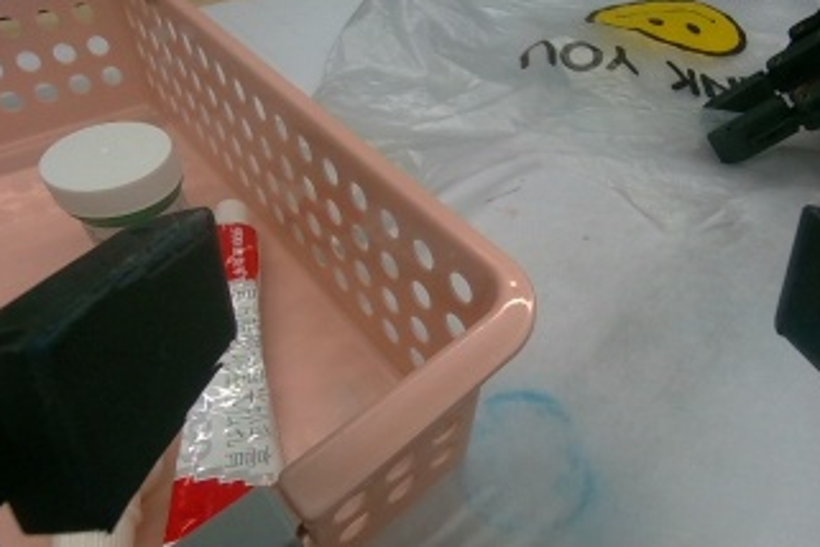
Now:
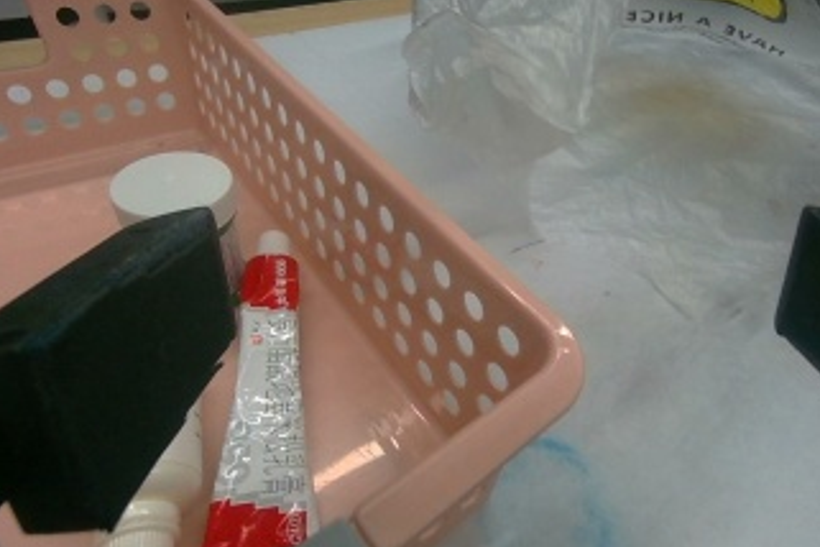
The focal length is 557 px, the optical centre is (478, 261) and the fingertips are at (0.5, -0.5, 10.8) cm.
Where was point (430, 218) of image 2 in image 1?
[373, 166]
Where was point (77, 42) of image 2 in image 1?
[3, 17]
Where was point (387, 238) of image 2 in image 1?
[334, 193]
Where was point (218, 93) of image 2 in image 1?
[161, 61]
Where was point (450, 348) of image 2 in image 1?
[409, 303]
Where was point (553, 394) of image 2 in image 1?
[499, 338]
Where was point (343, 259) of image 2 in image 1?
[300, 221]
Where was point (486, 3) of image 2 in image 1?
out of view
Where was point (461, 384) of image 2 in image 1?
[424, 339]
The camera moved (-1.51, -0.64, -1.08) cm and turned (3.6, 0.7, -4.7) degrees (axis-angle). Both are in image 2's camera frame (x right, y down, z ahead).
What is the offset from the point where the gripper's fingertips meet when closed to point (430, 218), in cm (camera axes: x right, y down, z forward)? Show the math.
In image 1: (373, 166)
Lens distortion: small
Corrected for the turn = (373, 166) rotated by (-3.6, -0.7, 4.7) degrees = (374, 193)
Parallax in x = 374 - 430 = -56 px
Pixels from centre = 374 - 478 = -104 px
Depth = (focal length * move right - pixels from centre * move ahead) / parallax = (557 * (-1.51) - (-104) * (-1.08)) / (-56) = (-841.07 - 112.32) / (-56) = -953.39 / (-56) = 17.0 cm
Right of the camera = (x - centre x) * depth / focal length = (430 - 478) * 17.0 / 557 = -1.5 cm
Down from the camera = (y - centre y) * depth / focal length = (218 - 261) * 17.0 / 557 = -1.3 cm
From the fingertips = (right, down, depth) - fingertips = (-1.5, -1.3, 17.0) - (0.5, -0.5, 10.8) = (-2.0, -0.8, 6.2) cm
Between the fingers? no
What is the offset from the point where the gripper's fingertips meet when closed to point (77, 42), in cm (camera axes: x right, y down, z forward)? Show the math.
In image 1: (3, 17)
Lens distortion: small
Corrected for the turn = (3, 17) rotated by (-3.6, -0.7, 4.7) degrees = (24, 18)
Parallax in x = 24 - 77 = -53 px
Pixels from centre = 24 - 478 = -454 px
Depth = (focal length * move right - pixels from centre * move ahead) / parallax = (557 * (-1.51) - (-454) * (-1.08)) / (-53) = (-841.07 - 490.32) / (-53) = -1331.39 / (-53) = 25.1 cm
Right of the camera: about -18.3 cm
Down from the camera: about -10.0 cm
From the fingertips = (right, down, depth) - fingertips = (-18.3, -10.0, 25.1) - (0.5, -0.5, 10.8) = (-18.8, -9.5, 14.3) cm
Between the fingers? no
